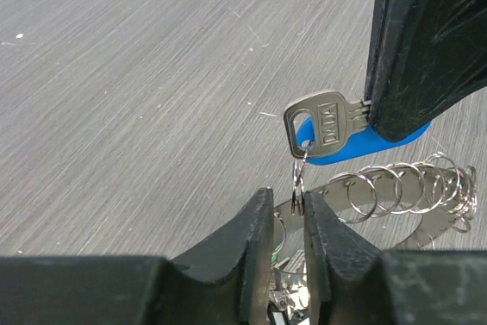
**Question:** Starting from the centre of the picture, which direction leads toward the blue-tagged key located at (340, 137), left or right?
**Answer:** right

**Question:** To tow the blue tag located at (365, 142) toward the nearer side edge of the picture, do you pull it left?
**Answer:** no

